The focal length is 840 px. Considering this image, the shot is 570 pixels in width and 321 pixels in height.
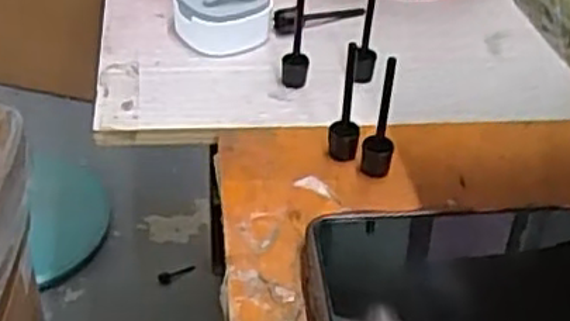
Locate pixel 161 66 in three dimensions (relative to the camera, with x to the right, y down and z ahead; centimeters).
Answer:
(-7.1, -5.4, 48.4)

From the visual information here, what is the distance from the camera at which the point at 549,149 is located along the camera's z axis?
16.83 inches

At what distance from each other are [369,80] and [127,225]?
100.2 centimetres

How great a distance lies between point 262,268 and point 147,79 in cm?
16.1

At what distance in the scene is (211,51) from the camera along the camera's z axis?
492mm

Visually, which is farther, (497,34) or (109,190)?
(109,190)

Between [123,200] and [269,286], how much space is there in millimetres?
1201

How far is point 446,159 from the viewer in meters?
0.42

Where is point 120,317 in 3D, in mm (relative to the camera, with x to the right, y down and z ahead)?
(-246, 235, 1257)

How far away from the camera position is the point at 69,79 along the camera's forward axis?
1489mm

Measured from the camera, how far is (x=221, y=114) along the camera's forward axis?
44.8 cm

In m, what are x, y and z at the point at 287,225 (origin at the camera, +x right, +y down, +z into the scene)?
(0.001, 0.030, 0.382)

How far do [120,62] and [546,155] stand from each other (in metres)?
0.24

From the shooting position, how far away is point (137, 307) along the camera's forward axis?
50.14 inches

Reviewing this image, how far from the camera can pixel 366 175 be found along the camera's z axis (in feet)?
1.35

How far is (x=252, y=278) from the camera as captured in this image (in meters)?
0.36

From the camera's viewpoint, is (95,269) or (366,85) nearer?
(366,85)

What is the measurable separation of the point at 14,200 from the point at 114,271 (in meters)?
0.55

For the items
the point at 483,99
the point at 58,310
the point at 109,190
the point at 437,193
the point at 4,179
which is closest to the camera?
the point at 437,193

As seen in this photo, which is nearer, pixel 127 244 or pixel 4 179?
pixel 4 179

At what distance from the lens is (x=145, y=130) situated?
438mm

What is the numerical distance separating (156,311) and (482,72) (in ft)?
2.85

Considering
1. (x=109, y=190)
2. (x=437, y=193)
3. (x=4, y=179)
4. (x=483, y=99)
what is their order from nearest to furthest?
(x=437, y=193)
(x=483, y=99)
(x=4, y=179)
(x=109, y=190)
